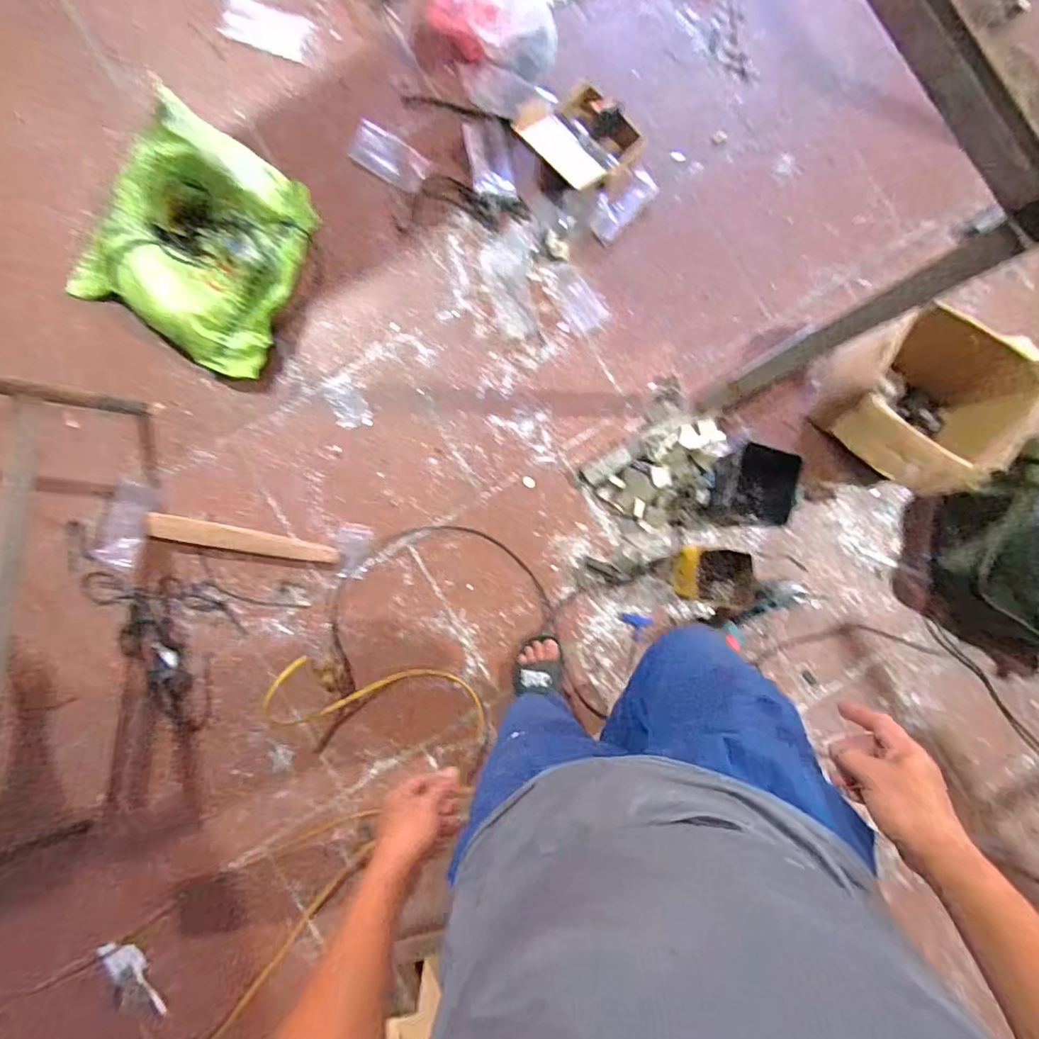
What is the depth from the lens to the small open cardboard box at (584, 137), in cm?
125.3
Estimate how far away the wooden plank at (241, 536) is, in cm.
122.7
